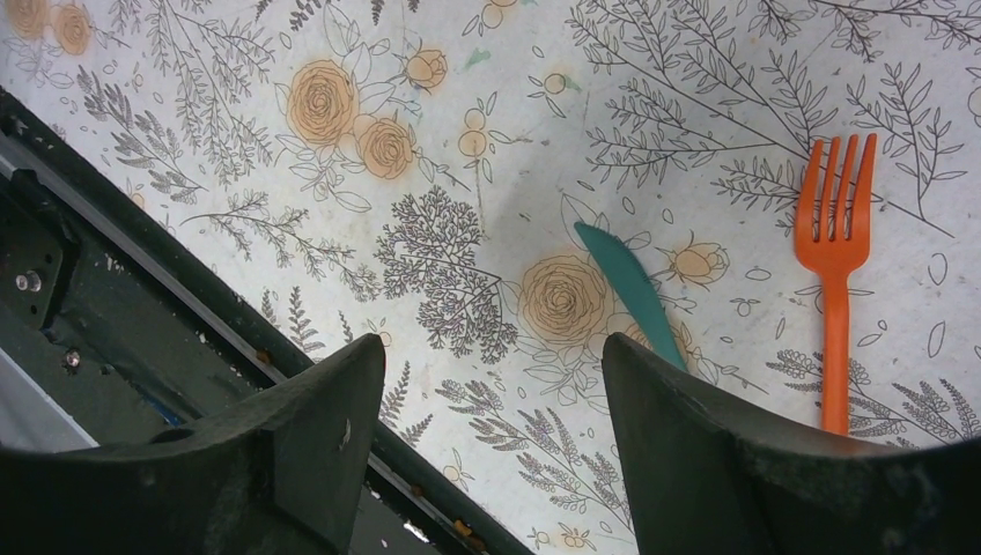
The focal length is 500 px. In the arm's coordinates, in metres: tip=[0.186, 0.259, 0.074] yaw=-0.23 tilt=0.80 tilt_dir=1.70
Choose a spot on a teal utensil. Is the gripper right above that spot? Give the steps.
Teal utensil: pixel (618, 263)
Spot straight below the gripper: (550, 305)
Gap right in the picture ≈ 0.028 m
Gap up in the picture ≈ 0.019 m
Picture right, in the arm's axes = (cos(yaw), sin(yaw)) = (cos(-0.23), sin(-0.23)) = (0.974, -0.228)
Picture up, in the arm's axes = (-sin(yaw), cos(yaw)) = (0.228, 0.974)
Move = gap right × picture right + gap up × picture up = 0.028 × (0.974, -0.228) + 0.019 × (0.228, 0.974) = (0.032, 0.012) m
Goal = tip + move = (0.186, 0.259) + (0.032, 0.012) = (0.218, 0.271) m
Distance to move = √(0.032² + 0.012²) = 0.034 m
Lined up (within 0.02 m)? 0.034 ≥ 0.02, so no
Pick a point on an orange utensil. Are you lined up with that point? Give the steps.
Orange utensil: pixel (832, 248)
Spot straight below the gripper: (550, 305)
Gap right in the picture ≈ 0.103 m
Gap up in the picture ≈ 0.026 m
Picture right, in the arm's axes = (cos(yaw), sin(yaw)) = (cos(-0.23), sin(-0.23)) = (0.974, -0.228)
Picture up, in the arm's axes = (-sin(yaw), cos(yaw)) = (0.228, 0.974)
Move = gap right × picture right + gap up × picture up = 0.103 × (0.974, -0.228) + 0.026 × (0.228, 0.974) = (0.106, 0.002) m
Goal = tip + move = (0.186, 0.259) + (0.106, 0.002) = (0.292, 0.261) m
Distance to move = √(0.106² + 0.002²) = 0.106 m
Lined up (within 0.02 m)? 0.106 ≥ 0.02, so no
